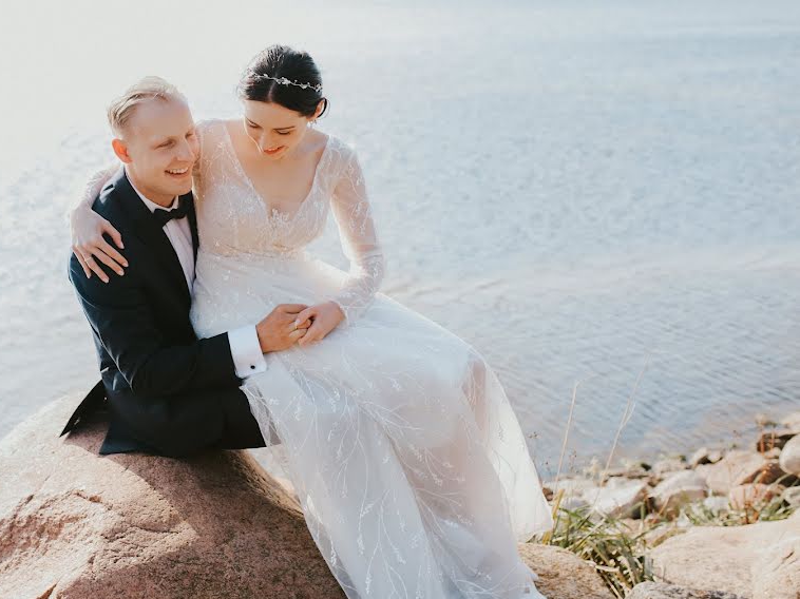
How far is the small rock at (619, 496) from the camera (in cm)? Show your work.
Edge pixels: (582, 495), (646, 498)
True size ≈ 38.5 cm
Apparent size = √((646 - 582)² + (498 - 495)²) = 64 px
Focal length ≈ 1060 px
Depth = focal length · true size / apparent size = 1060 · 38.5 / 64 = 637.7 cm
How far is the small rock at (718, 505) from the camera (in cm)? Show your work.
Edge pixels: (702, 504), (729, 504)
True size ≈ 16.0 cm
Apparent size = 729 - 702 = 27 px
Depth = focal length · true size / apparent size = 1060 · 16.0 / 27 = 628.1 cm
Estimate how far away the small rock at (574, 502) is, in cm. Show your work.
Edge pixels: (560, 505), (588, 505)
True size ≈ 17.0 cm
Apparent size = 588 - 560 = 28 px
Depth = focal length · true size / apparent size = 1060 · 17.0 / 28 = 643.6 cm
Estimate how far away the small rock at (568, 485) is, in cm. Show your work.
Edge pixels: (543, 489), (594, 483)
True size ≈ 31.4 cm
Apparent size = √((594 - 543)² + (489 - 483)²) = 51 px
Depth = focal length · true size / apparent size = 1060 · 31.4 / 51 = 652.6 cm
